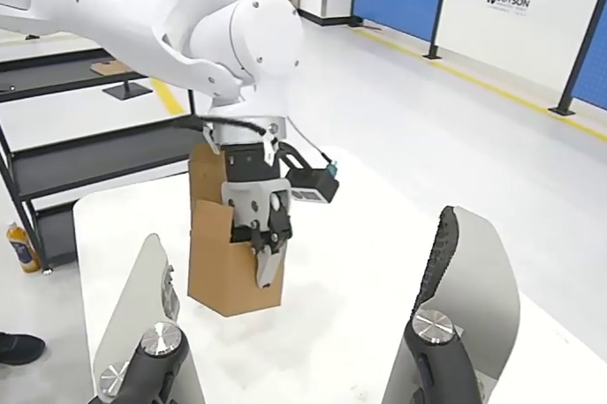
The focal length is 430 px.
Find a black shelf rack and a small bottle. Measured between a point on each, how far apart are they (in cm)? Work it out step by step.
Black shelf rack: pixel (87, 166), depth ≈ 148.5 cm
Small bottle: pixel (24, 244), depth ≈ 150.3 cm
Gap in the image plane ≈ 35.6 cm
Depth gap = 150.3 − 148.5 = 1.8 cm
Total distance = √(gap in the image plane² + depth gap²) = √(35.6² + 1.8²) = 35.6 cm
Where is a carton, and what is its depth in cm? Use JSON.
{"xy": [216, 276], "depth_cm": 49.8}
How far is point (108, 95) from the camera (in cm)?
274.1
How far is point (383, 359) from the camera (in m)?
0.54
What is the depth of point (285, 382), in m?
0.51
